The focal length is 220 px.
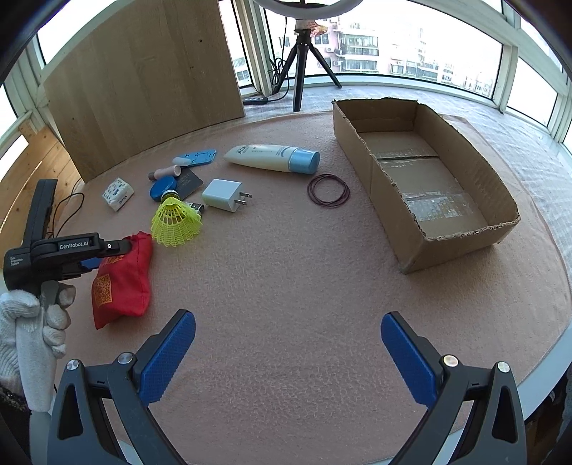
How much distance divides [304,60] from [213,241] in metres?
0.405

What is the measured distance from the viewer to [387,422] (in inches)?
5.10

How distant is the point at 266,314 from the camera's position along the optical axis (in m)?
0.199

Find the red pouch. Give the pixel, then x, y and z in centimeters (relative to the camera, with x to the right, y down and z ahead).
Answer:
(122, 283), at (-19.1, 4.0, 20.1)

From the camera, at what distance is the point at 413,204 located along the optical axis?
0.232m

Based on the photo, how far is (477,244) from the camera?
6.32 inches

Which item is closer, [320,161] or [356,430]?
[356,430]

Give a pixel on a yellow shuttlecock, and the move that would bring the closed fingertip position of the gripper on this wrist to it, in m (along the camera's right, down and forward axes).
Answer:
[175,222], offset (-0.134, -0.067, 0.109)

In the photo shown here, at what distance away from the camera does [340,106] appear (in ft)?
0.915

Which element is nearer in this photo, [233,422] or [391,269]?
[233,422]

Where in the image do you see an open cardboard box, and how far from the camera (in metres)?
(425, 179), 0.250 metres

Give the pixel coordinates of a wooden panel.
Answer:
[143,82]

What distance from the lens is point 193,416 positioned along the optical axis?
5.98 inches

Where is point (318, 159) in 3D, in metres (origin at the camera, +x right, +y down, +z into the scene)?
(0.043, -0.119, 0.280)

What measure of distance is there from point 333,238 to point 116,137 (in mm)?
578

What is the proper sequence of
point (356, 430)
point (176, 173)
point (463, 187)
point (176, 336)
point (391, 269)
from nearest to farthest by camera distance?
point (176, 336), point (356, 430), point (391, 269), point (463, 187), point (176, 173)

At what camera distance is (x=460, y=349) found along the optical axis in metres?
0.147

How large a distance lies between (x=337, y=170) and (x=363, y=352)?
226 millimetres

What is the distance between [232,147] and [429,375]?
15.60 inches

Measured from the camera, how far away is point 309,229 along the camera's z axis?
240mm

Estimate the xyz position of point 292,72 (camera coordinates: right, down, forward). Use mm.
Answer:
(15, -473, 458)
